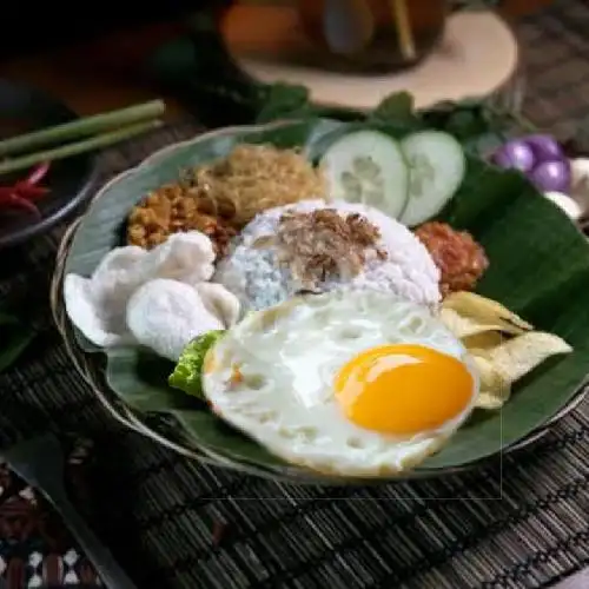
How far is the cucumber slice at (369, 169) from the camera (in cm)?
83.7
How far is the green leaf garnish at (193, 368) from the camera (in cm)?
70.9
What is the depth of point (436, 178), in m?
0.831
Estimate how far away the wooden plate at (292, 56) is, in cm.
103.0
